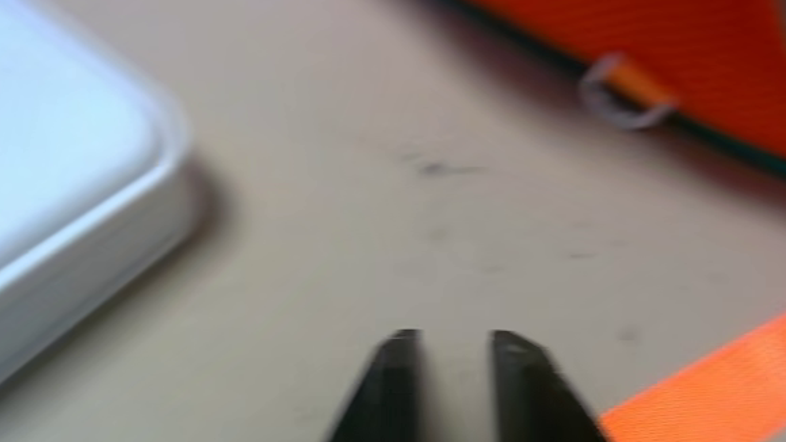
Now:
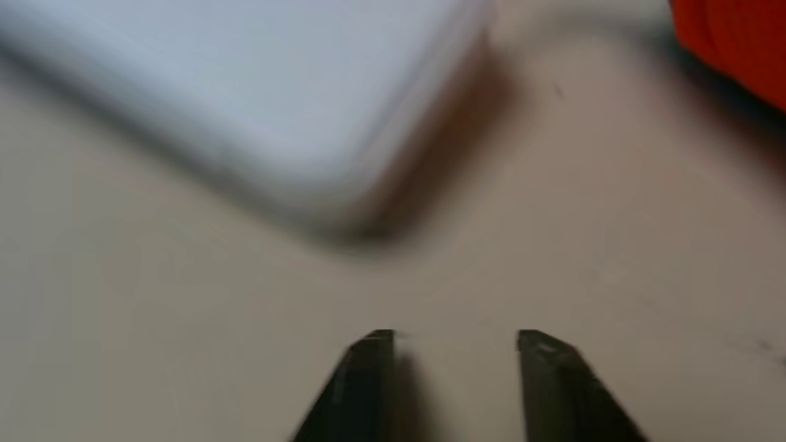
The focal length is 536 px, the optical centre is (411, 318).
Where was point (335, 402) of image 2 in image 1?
on the gripper
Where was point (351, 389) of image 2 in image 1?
on the gripper
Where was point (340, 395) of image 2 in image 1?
on the gripper
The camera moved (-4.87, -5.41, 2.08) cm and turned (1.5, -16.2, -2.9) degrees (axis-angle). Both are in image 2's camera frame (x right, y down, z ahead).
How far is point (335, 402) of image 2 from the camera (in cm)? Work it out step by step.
Same point in image 1: it moves with the camera, so can't triangulate
Depth ≈ 9.4 cm
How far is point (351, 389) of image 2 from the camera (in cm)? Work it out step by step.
Same point in image 1: it moves with the camera, so can't triangulate
Depth ≈ 9.8 cm
